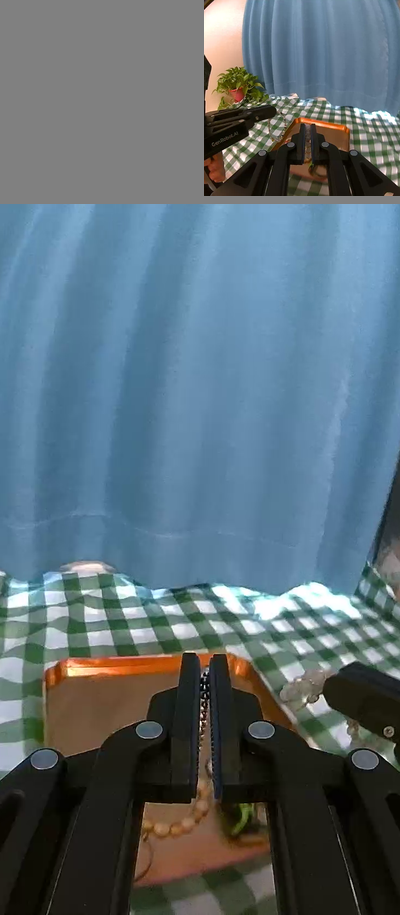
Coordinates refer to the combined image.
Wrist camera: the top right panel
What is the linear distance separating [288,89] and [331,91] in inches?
12.54

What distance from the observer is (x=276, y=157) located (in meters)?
0.06

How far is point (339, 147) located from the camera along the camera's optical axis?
0.28 m

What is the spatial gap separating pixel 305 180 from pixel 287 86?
58.4 cm

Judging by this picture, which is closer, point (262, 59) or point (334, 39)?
point (334, 39)

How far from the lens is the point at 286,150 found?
0.07 m

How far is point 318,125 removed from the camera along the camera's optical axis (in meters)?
0.40

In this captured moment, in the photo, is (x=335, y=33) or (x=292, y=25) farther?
(x=292, y=25)

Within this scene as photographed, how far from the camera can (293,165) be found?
22.9 centimetres

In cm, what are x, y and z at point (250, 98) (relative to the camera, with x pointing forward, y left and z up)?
(68.9, 42.4, 0.4)

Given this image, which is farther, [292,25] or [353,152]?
[292,25]

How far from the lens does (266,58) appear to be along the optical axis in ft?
1.96

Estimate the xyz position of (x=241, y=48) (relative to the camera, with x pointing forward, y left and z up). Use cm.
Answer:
(68.3, 60.9, 50.4)

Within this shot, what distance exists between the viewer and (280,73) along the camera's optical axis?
609 mm

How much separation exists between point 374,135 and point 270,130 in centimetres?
45.0

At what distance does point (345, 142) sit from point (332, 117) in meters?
0.16

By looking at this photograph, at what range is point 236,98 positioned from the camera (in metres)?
0.58
